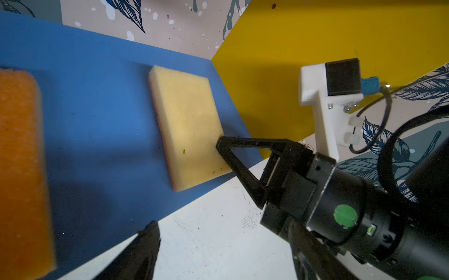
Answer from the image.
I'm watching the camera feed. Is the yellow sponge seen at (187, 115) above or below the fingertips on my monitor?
In the photo, the yellow sponge seen at (187, 115) is above the fingertips.

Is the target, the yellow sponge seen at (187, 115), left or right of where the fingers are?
Left, I think.

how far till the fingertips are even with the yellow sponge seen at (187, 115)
About 9.7 cm.

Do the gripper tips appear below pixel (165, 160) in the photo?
Yes.

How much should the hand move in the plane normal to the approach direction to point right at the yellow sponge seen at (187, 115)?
Shift 3.6 cm to the left and 3.2 cm up.

